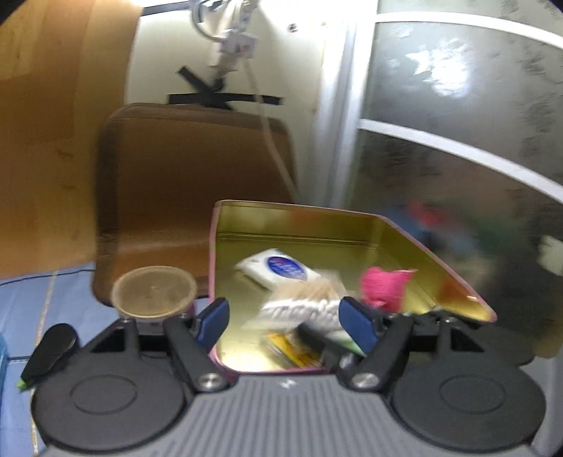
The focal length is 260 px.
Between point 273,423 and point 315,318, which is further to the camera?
point 315,318

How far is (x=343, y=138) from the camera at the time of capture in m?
0.542

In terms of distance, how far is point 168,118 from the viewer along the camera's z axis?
0.340 m

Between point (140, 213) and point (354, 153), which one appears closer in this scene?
point (140, 213)

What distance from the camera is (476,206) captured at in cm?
35.5

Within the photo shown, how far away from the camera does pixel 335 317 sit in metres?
0.222

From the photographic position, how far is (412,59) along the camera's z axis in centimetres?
37.5

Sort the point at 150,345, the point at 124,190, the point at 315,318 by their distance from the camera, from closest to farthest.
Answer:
the point at 150,345
the point at 315,318
the point at 124,190

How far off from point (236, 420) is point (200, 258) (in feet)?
1.131

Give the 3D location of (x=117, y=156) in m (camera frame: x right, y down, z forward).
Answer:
(-0.253, -0.125, 0.315)

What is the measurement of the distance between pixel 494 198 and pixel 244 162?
1.404 feet

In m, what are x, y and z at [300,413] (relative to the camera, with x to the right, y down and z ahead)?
(0.003, 0.038, 0.049)

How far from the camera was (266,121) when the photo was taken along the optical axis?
44.6cm

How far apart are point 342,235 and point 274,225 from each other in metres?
0.125

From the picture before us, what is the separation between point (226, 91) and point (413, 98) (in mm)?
348

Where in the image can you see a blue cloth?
(21, 299)

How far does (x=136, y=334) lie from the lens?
79 mm

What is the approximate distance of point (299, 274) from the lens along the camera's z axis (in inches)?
13.30
